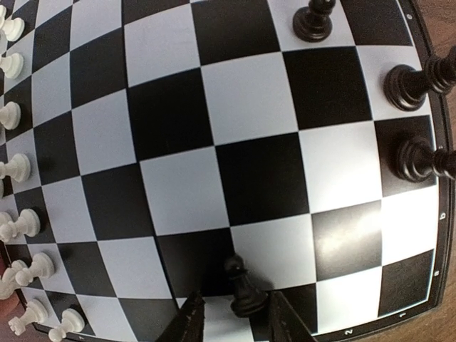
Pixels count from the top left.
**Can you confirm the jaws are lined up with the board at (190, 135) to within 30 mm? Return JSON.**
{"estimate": false}

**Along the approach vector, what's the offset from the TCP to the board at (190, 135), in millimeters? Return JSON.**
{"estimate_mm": 24}

